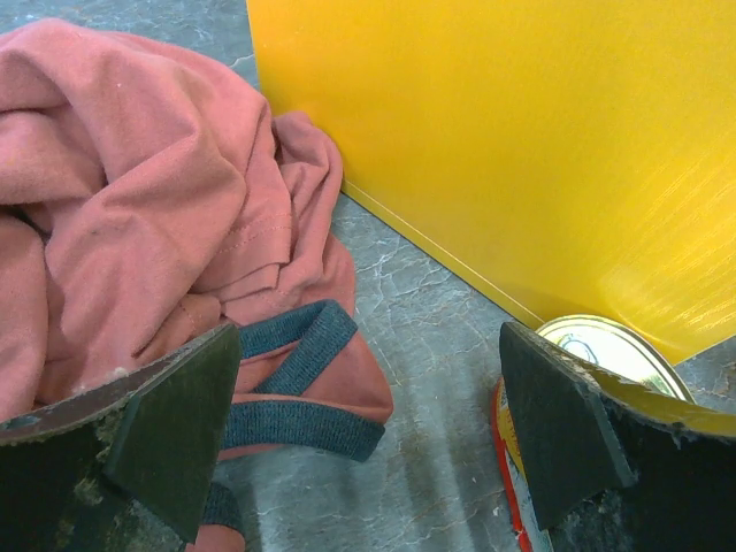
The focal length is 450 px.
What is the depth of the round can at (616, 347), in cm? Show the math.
Actual span ≈ 5.1 cm
Edges: (552, 319), (677, 375)
Span in the image = sqrt((677 - 552)^2 + (375 - 319)^2) = 137 px
Depth = focal length * actual span / span in the image = 450 * 5.1 / 137 = 16.8 cm
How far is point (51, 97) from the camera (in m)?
0.15
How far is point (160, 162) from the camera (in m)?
0.16
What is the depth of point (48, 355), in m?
0.14
